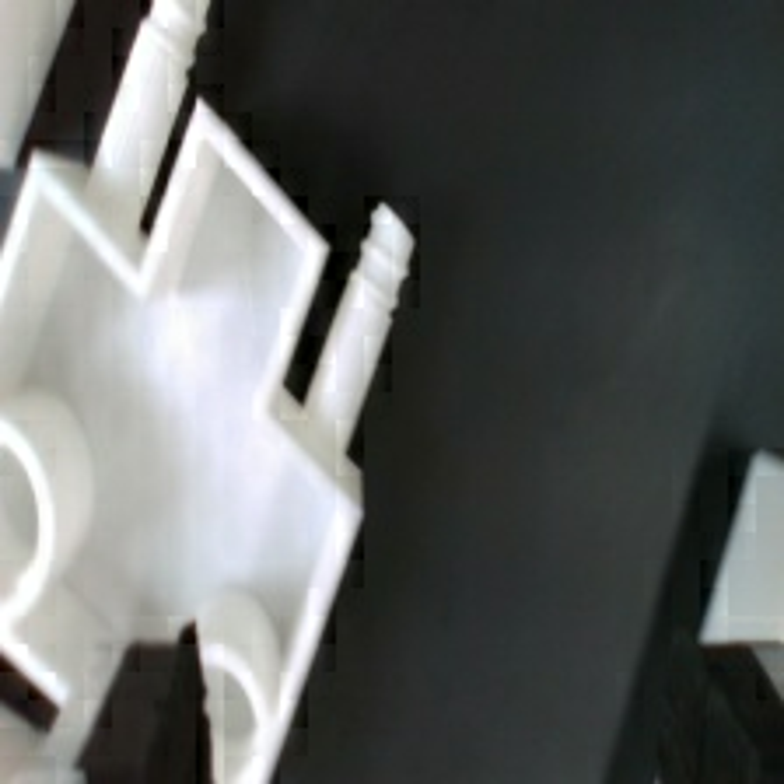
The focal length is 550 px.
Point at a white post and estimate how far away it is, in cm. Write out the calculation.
Pixel: (362, 320)
Edge pixels: (338, 318), (384, 335)
Apparent size = sqrt((384 - 338)^2 + (335 - 318)^2) = 49 px
Physical size ≈ 1.4 cm
Distance from the camera = focal length * physical size / apparent size = 550 * 1.4 / 49 = 15.7 cm
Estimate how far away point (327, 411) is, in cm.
16.6
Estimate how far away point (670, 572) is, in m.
0.20
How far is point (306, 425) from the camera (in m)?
0.17
